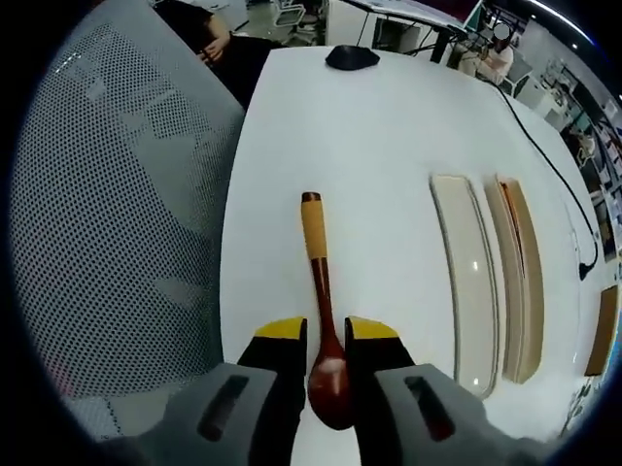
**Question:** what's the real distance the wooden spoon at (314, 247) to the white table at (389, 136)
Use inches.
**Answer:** Around 6 in, point to point.

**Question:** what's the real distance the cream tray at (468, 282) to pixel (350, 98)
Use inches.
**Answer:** Around 10 in, point to point.

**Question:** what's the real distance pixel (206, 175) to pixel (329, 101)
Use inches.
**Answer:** Around 7 in, point to point.

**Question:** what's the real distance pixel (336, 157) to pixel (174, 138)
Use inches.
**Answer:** Around 6 in, point to point.

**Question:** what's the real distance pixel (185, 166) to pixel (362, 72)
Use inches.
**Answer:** Around 11 in, point to point.

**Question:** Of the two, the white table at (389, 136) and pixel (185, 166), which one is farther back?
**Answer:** The white table at (389, 136), it's more distant.

